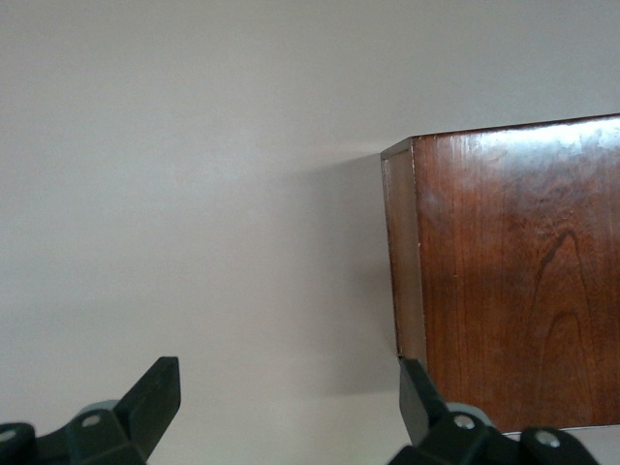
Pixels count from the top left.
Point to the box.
(512, 281)

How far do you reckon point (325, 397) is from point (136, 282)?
Best guess: 37.9cm.

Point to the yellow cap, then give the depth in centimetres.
I can't see the yellow cap here.

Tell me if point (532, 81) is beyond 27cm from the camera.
Yep.

